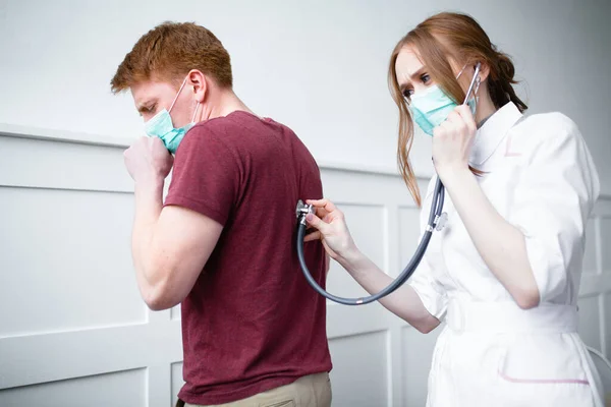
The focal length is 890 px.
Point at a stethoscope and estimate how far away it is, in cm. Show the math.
Position in the image: (415, 257)
Edges: (318, 292), (479, 82)
Apparent size = sqrt((479 - 318)**2 + (292 - 82)**2) = 265 px
Real size ~ 37.0 cm
Depth = focal length * real size / apparent size = 890 * 37.0 / 265 = 124.3 cm
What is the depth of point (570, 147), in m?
1.169
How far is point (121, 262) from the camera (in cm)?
173.9
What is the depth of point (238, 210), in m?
1.168
